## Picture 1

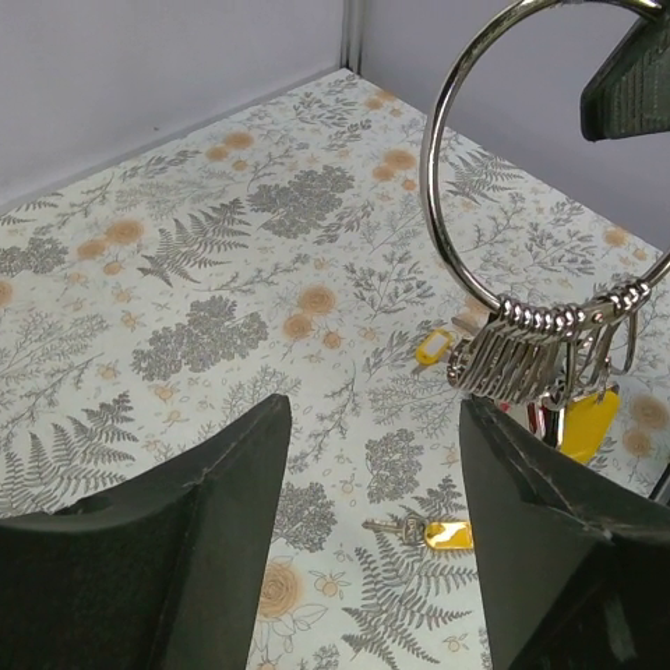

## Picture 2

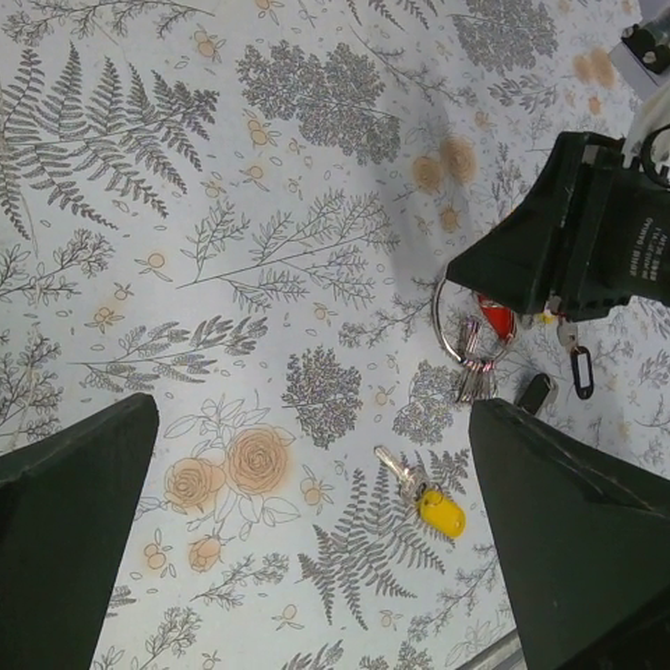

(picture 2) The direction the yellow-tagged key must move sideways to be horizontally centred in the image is left.
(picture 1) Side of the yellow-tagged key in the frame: right.
